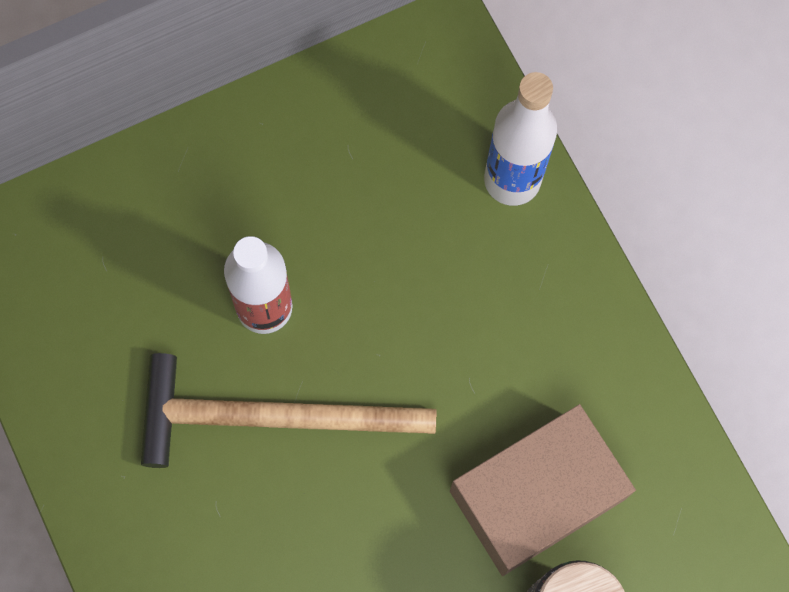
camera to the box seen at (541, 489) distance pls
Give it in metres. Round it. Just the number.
1.4
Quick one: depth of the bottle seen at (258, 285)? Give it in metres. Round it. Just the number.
1.4
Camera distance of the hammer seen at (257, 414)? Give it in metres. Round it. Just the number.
1.4
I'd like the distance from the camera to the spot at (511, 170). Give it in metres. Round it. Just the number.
1.4
